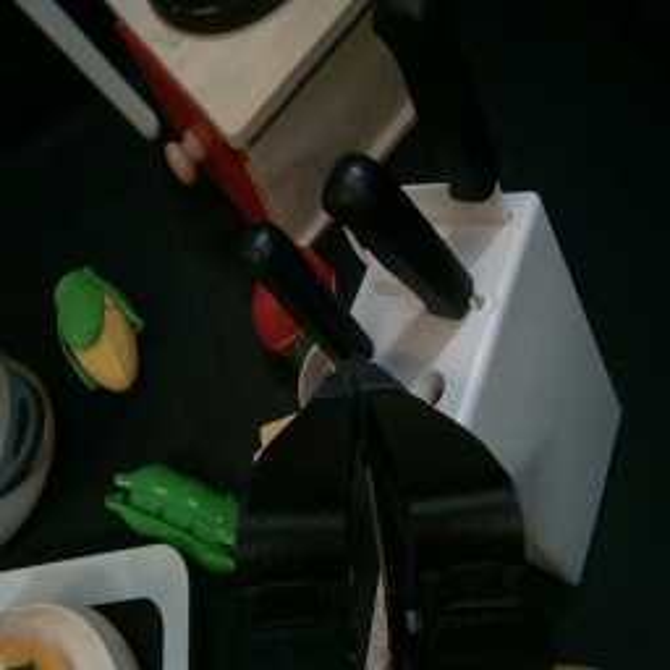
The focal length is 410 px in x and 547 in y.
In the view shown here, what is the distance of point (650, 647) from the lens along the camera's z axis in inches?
8.01

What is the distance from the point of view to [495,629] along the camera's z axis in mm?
65

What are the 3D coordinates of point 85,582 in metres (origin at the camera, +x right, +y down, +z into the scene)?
(-0.145, 0.103, 0.236)

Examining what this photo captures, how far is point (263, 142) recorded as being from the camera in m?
0.232

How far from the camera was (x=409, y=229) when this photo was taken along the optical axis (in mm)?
124

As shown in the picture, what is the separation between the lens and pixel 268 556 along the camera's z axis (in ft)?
0.231

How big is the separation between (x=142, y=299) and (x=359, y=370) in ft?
0.818

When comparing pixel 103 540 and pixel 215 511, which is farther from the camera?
pixel 103 540

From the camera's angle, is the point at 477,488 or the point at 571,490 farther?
the point at 571,490

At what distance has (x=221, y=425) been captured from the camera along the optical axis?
0.280 meters

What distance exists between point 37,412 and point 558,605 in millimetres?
317

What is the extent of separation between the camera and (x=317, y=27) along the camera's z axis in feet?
0.719

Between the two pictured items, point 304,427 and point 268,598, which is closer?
point 268,598

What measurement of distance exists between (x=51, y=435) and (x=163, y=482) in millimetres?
107

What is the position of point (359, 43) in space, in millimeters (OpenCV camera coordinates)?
(15, -137, 248)

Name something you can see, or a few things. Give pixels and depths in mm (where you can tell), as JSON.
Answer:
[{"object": "knife block", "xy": [522, 344]}, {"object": "knife sharpener", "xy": [304, 297], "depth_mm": 140}]

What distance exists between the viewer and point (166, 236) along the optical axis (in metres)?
0.334

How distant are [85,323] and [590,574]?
0.328m
